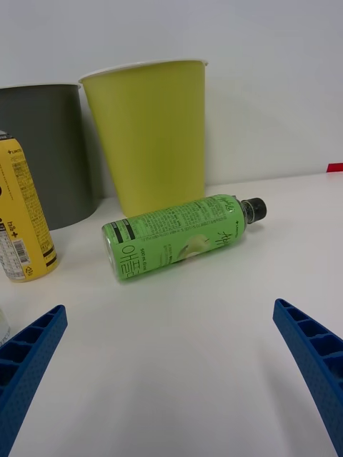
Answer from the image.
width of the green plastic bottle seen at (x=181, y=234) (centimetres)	6.1
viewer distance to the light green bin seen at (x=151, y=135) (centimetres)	40.9
